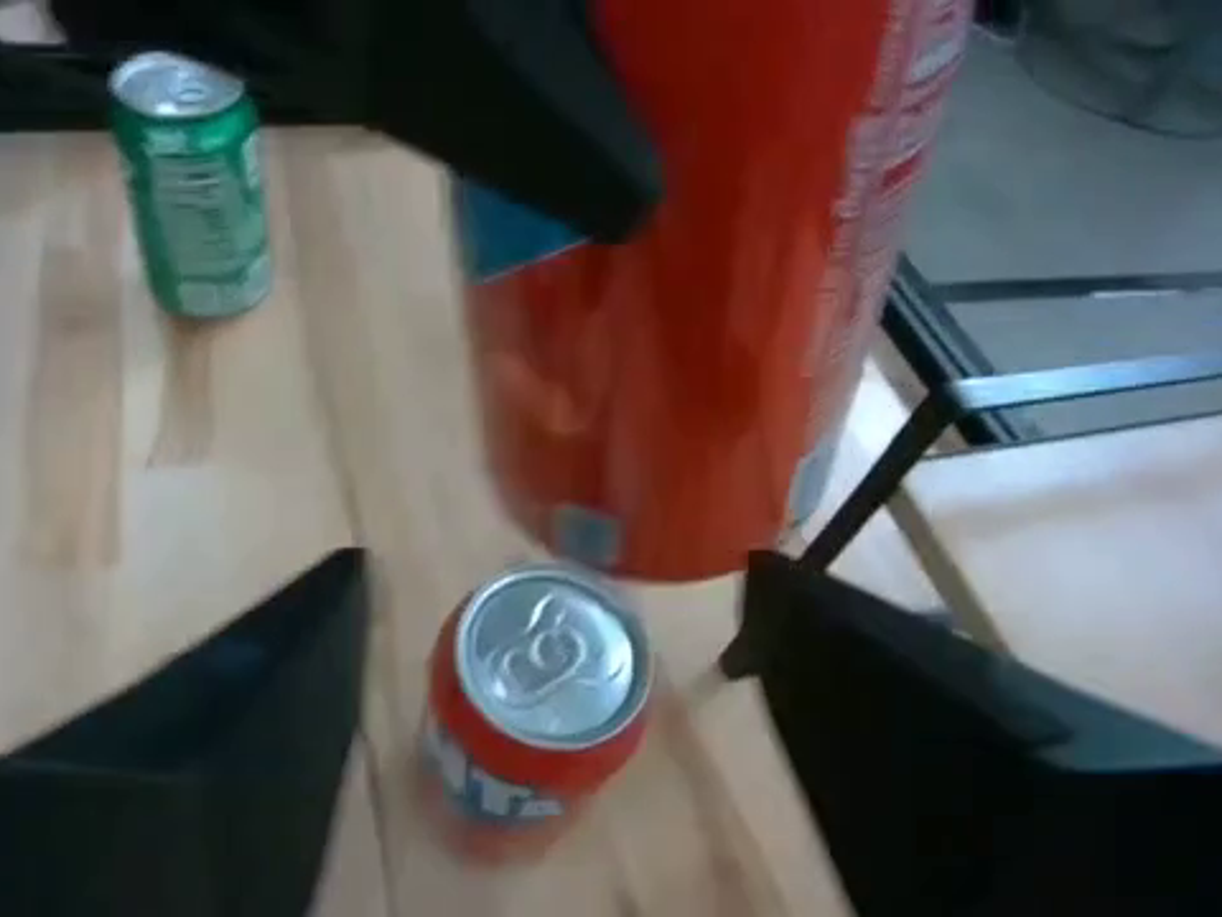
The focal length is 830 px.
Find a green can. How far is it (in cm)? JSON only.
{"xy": [184, 110], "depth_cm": 36.2}
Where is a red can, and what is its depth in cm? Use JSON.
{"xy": [540, 658], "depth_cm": 22.6}
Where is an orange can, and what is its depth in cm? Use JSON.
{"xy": [670, 345], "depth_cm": 10.3}
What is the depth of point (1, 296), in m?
0.442
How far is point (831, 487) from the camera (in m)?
0.439
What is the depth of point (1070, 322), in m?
1.982
